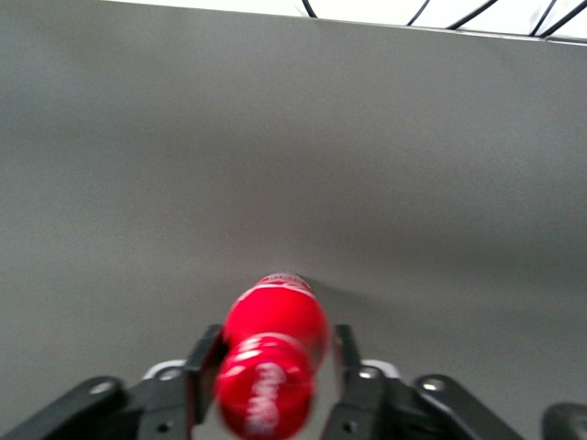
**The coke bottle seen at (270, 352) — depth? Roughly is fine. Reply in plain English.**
In this image, the depth of the coke bottle seen at (270, 352) is roughly 113 mm.

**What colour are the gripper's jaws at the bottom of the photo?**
Black

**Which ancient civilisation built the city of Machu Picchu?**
The Inca

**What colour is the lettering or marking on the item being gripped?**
White

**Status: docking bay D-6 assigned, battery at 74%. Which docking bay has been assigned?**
D-6

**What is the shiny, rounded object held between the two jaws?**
A bottle

